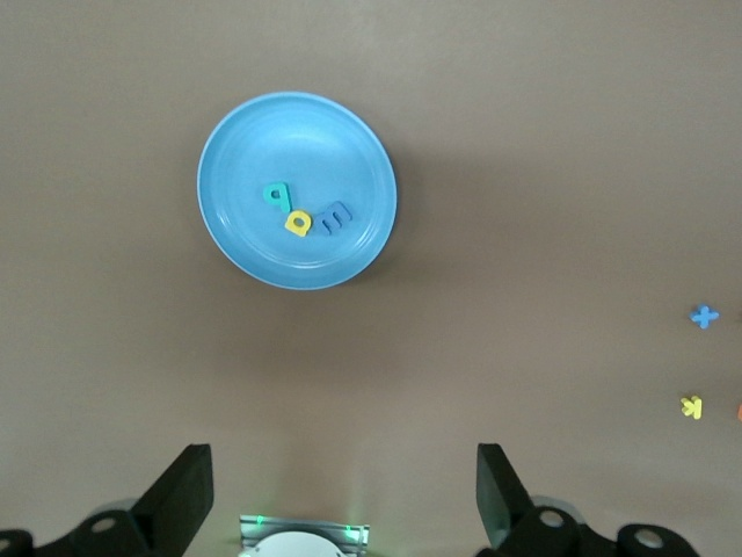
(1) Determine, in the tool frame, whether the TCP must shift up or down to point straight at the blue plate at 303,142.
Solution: Shift up.
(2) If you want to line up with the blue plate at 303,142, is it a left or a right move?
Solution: The answer is left.
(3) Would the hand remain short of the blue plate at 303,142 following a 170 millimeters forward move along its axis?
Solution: Yep
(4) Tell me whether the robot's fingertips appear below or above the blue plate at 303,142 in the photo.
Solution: In the photo, the robot's fingertips are below the blue plate at 303,142.
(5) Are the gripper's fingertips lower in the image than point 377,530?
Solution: Nope.
